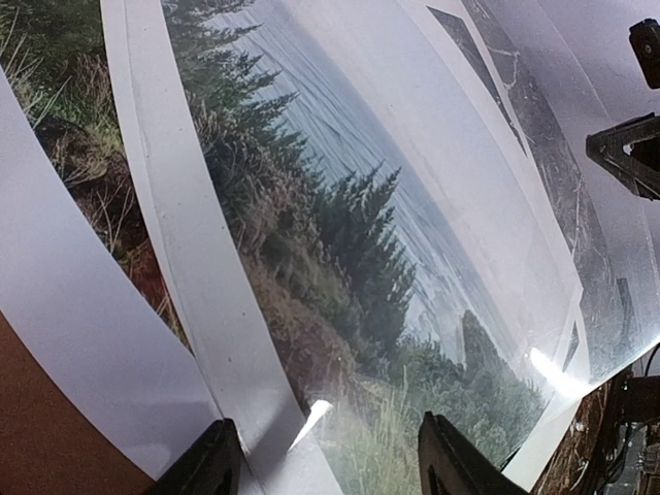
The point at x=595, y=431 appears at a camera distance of 28cm.
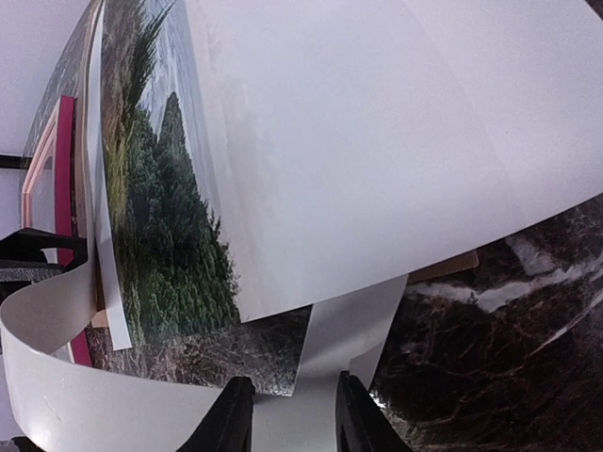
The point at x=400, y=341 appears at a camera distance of 9cm.
